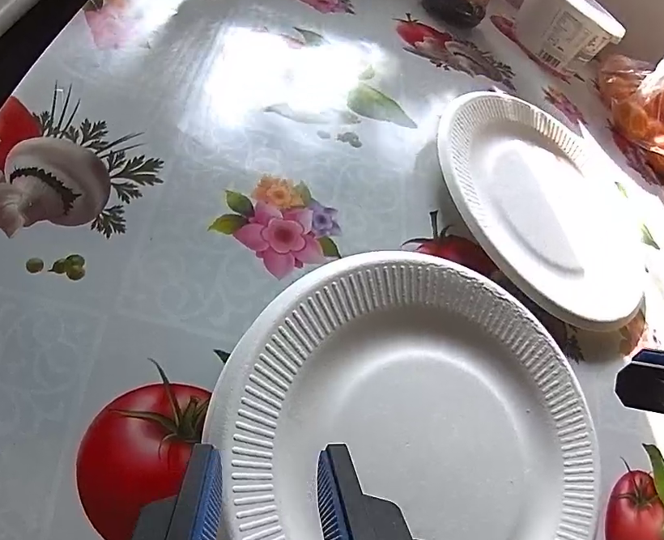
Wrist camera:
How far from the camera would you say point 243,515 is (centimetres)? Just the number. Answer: 13.8
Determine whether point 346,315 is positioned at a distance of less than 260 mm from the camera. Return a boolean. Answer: True
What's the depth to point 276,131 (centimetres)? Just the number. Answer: 26.2
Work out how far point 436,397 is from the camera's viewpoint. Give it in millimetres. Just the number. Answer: 197
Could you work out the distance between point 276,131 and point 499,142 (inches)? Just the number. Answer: 6.1
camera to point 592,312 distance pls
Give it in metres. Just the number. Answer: 0.263
